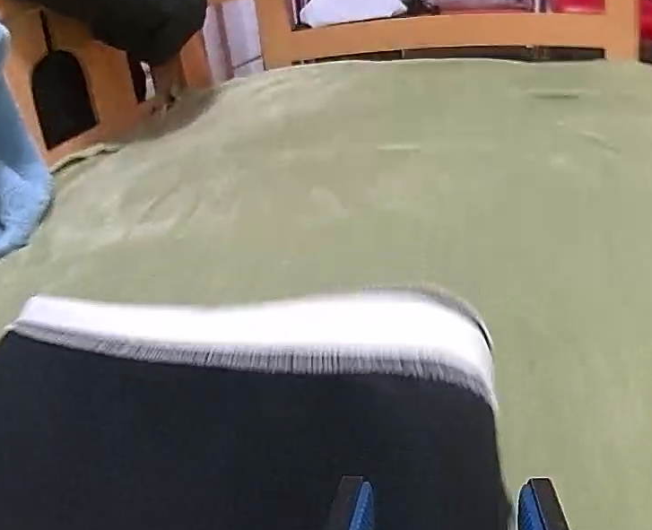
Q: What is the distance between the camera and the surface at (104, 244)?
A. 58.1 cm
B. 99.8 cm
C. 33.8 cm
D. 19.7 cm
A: A.
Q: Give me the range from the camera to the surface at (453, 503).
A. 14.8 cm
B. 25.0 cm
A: A.
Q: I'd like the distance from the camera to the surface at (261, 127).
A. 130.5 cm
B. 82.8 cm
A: B.
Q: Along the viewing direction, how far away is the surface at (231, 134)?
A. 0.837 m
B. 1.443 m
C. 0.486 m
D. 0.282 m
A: A.
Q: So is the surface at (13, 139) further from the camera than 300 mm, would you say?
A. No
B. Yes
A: B.
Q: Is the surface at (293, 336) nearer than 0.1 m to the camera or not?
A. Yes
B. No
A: B.
